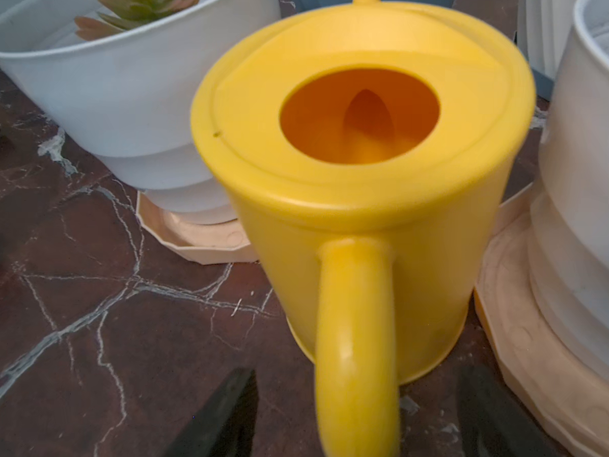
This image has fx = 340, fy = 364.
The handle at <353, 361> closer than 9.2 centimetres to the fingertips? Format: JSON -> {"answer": true}
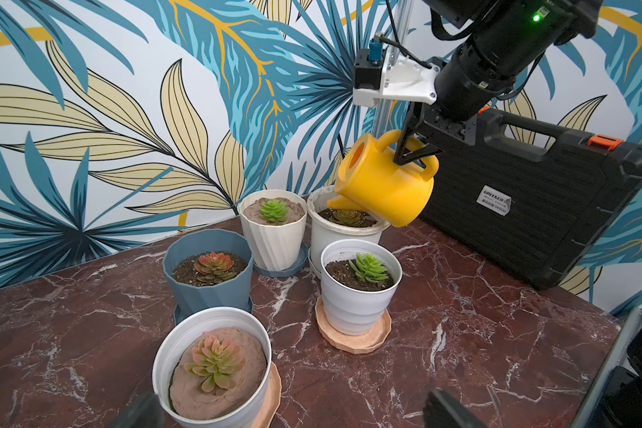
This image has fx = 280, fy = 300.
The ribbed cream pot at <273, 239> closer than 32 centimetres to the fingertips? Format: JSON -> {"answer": false}
